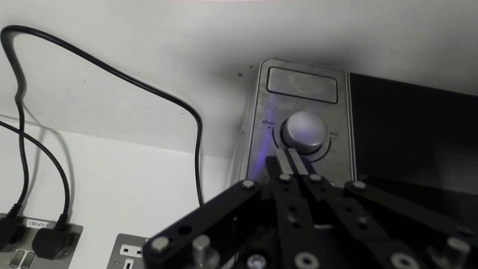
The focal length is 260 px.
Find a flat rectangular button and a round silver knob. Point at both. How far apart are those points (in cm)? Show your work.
Flat rectangular button: at (302, 84), depth ≈ 21.4 cm
Round silver knob: at (304, 131), depth ≈ 18.3 cm
Difference in the image plane ≈ 4.0 cm
Depth difference = 21.4 − 18.3 = 3.1 cm
Distance = √(difference in the image plane² + depth difference²) = √(4.0² + 3.1²) = 5.1 cm
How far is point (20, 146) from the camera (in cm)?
44.1
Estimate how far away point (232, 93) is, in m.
0.307
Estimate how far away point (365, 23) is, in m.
0.199
